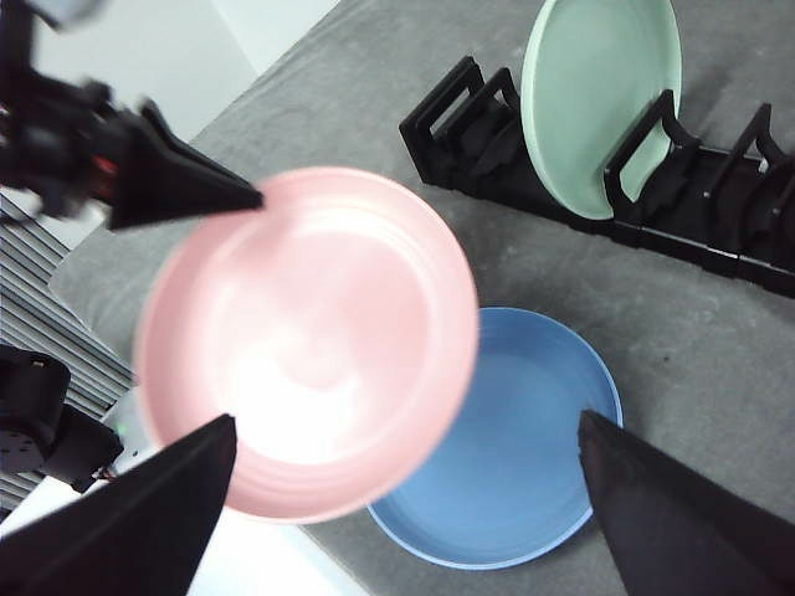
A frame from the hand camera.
If someone blew on the green plate seen at <603, 56> from the side facing the middle of the photo, which way would it drift in the image, left or right?
Answer:
right
Which image direction, left or right, takes a centred tool toward the green plate seen at <603, 56>?
Answer:
right
